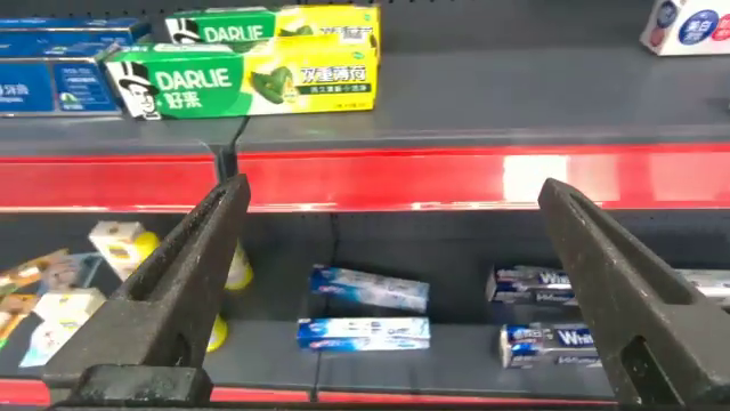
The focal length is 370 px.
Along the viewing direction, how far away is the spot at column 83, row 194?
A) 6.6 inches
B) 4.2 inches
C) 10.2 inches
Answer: C
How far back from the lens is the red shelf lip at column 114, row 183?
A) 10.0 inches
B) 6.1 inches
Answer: A
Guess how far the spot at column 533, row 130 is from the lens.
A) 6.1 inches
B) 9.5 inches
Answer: B
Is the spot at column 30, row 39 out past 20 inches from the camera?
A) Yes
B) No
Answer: B
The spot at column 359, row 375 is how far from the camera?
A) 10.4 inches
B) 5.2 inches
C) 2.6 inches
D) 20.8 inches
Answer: D
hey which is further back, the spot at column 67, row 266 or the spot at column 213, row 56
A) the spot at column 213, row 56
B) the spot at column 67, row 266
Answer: B
